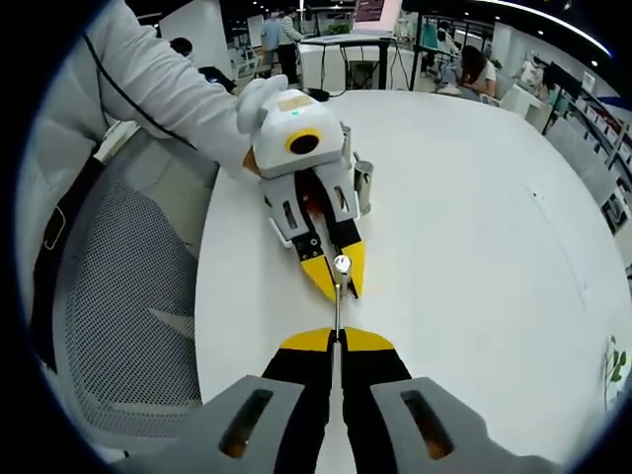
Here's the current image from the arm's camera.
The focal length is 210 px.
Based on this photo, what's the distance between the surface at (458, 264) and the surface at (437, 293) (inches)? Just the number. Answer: 1.8
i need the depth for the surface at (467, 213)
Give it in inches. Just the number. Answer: 9.3
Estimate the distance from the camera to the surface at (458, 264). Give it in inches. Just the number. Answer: 7.9
